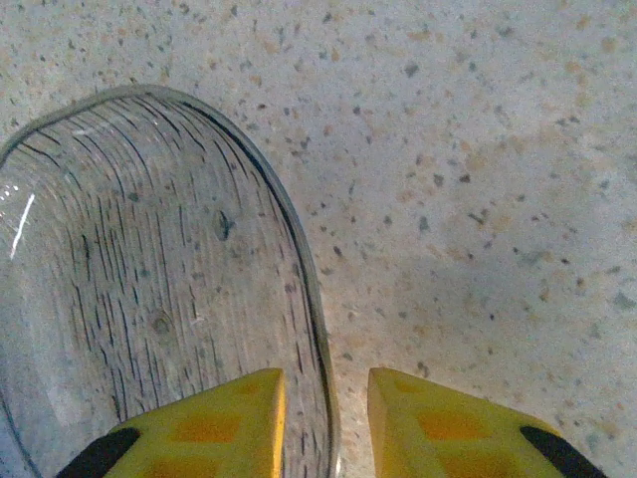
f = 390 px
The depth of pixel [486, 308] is 3.6 in.
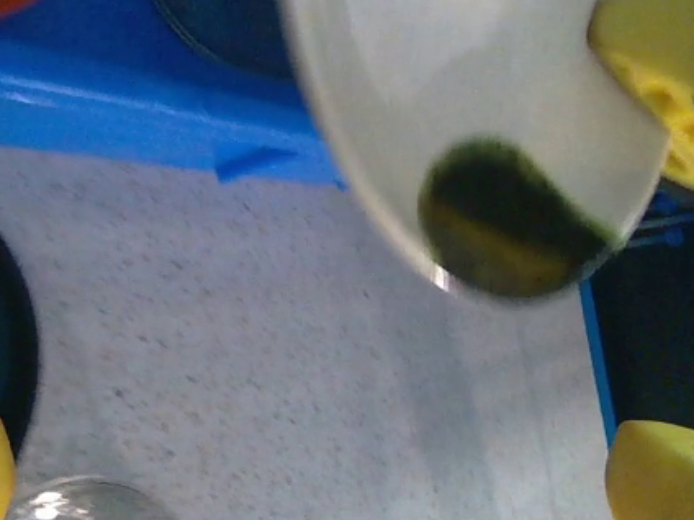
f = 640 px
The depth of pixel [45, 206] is 10.1 in.
